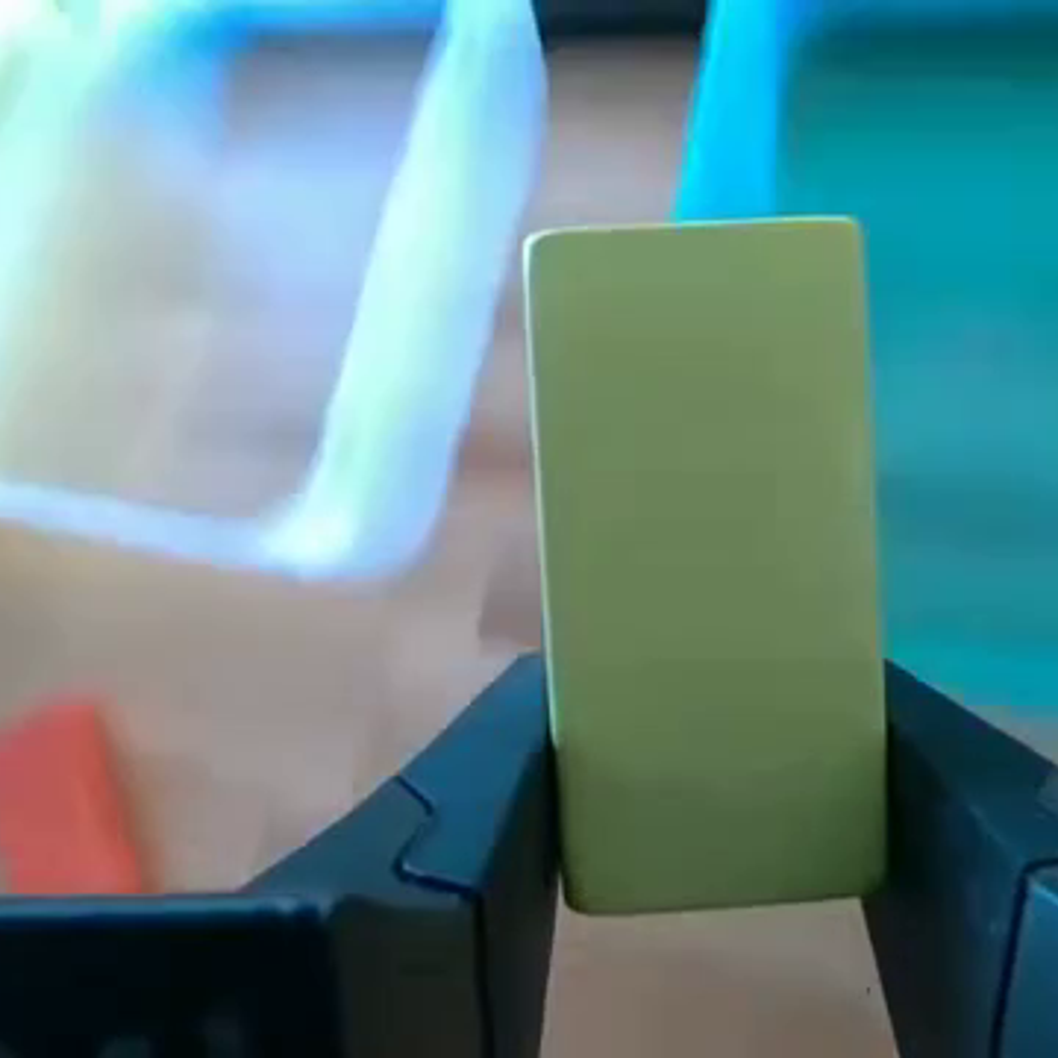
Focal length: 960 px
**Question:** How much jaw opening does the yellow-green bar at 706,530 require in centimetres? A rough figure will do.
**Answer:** 3 centimeters

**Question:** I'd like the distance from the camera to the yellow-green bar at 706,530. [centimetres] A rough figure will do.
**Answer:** 8 centimeters

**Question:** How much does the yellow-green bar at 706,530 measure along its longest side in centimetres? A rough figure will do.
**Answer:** 6 centimeters

